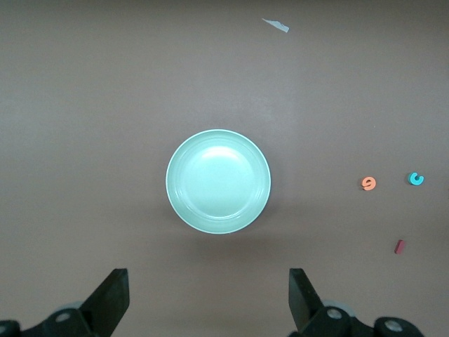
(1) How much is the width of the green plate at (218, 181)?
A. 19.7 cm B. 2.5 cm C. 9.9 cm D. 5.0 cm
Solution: A
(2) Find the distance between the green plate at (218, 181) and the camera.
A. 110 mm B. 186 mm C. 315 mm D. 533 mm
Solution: D
